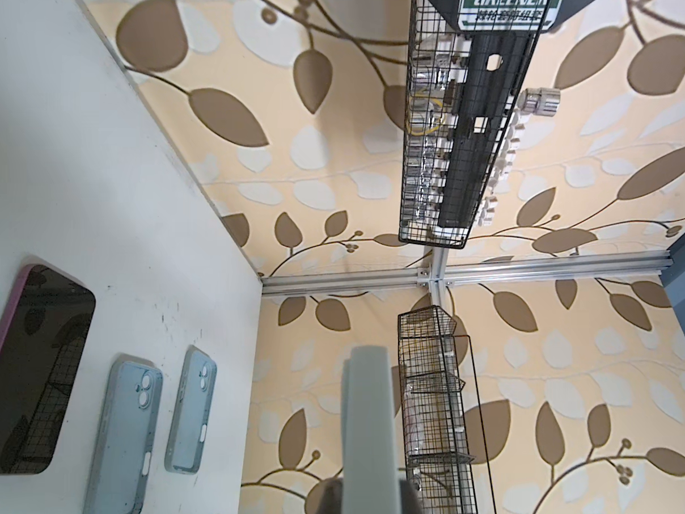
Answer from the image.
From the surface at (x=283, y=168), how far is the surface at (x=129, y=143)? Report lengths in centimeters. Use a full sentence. In the real scene, the surface at (x=283, y=168) and the surface at (x=129, y=143) are separated by 23 cm, point to point.
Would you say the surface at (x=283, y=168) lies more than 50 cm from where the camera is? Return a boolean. True
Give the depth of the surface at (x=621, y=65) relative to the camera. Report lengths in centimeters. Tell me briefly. The surface at (x=621, y=65) sits 48 cm from the camera.
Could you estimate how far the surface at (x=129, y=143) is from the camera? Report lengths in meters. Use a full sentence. Measured from the camera, the surface at (x=129, y=143) is 0.47 m away.
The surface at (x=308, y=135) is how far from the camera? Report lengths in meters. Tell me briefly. The depth of the surface at (x=308, y=135) is 0.59 m.
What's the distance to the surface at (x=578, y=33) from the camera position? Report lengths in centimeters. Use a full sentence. Measured from the camera, the surface at (x=578, y=33) is 45 cm away.
